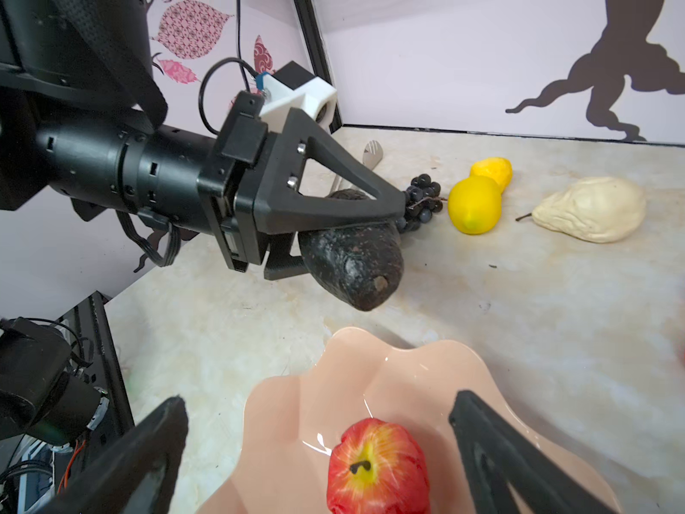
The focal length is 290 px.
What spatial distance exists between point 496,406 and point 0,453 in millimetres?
596

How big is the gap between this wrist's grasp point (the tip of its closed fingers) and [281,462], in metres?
0.19

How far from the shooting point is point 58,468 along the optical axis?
0.31m

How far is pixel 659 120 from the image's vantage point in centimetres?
44.8

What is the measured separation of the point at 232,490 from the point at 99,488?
20.3 centimetres

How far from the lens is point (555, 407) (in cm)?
25.5

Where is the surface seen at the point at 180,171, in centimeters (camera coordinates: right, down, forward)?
(-8.9, -4.4, 14.8)

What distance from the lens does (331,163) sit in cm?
16.3

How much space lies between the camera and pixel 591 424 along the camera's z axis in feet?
0.80

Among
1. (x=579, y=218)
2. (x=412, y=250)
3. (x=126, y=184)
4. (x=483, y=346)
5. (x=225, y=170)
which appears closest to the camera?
(x=225, y=170)

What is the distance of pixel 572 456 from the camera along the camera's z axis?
180 millimetres

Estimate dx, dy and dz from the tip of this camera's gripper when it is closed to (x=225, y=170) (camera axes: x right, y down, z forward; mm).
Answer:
(-45, -84, 32)

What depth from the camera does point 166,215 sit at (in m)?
0.16

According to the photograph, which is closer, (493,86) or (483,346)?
(483,346)

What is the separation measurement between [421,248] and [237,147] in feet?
1.06

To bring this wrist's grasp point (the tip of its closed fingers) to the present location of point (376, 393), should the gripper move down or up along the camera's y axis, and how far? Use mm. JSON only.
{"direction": "down", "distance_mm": 68}

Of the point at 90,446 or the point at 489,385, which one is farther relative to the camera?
the point at 90,446

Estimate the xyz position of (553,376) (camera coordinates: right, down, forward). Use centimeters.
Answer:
(18.0, 9.6, 27.0)

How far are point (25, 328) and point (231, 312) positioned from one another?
0.722ft

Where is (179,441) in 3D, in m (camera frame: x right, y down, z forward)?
(-0.052, 0.054, 0.089)

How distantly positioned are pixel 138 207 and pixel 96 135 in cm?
4.0

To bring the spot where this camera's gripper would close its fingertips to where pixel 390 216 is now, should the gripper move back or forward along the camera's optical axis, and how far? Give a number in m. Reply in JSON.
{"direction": "forward", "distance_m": 0.062}

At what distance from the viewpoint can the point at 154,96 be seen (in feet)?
0.47

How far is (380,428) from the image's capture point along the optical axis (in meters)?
0.20

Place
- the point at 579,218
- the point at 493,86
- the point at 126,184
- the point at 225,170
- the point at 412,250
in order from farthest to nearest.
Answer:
the point at 493,86 → the point at 412,250 → the point at 579,218 → the point at 126,184 → the point at 225,170

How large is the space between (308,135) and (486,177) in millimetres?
314

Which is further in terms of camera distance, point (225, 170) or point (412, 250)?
point (412, 250)
